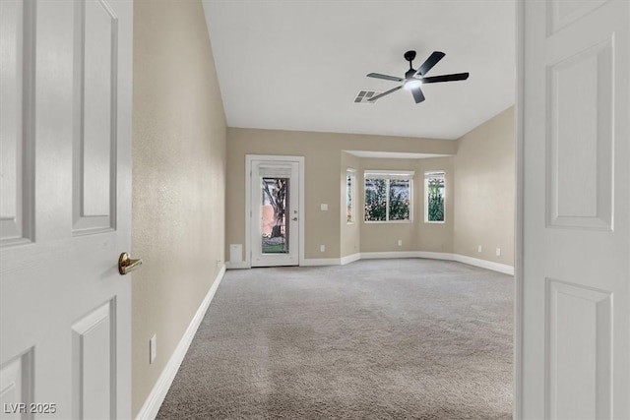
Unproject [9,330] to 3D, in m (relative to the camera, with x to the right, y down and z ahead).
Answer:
(-0.47, 0.19, 0.51)

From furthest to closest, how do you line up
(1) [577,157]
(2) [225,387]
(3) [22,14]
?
(2) [225,387] > (1) [577,157] > (3) [22,14]

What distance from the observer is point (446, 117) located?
6.21 meters

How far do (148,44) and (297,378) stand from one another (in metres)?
2.05

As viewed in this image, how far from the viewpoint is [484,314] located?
347 centimetres

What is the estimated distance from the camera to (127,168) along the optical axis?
100 cm

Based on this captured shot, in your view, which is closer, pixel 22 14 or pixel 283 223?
pixel 22 14

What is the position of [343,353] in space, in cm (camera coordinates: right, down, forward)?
(21, 106, 244)

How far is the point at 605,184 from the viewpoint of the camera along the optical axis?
966 millimetres

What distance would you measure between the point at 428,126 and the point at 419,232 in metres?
2.52

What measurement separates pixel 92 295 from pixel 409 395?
1.77 meters

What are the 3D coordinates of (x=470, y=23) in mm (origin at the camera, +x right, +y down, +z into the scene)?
(1788, -2157, 3820)

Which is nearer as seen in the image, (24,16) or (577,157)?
(24,16)

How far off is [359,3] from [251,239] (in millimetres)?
4196

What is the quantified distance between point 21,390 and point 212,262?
3714 millimetres

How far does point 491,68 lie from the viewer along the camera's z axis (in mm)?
4656

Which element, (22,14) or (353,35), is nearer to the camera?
(22,14)

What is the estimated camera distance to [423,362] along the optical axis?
7.59ft

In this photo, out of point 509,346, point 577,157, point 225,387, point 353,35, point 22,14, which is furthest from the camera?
point 353,35

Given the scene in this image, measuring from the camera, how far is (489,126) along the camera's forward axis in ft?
20.6

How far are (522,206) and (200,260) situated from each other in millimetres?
2822

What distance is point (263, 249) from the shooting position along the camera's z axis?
20.7 ft

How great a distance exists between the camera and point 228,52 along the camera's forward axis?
423cm
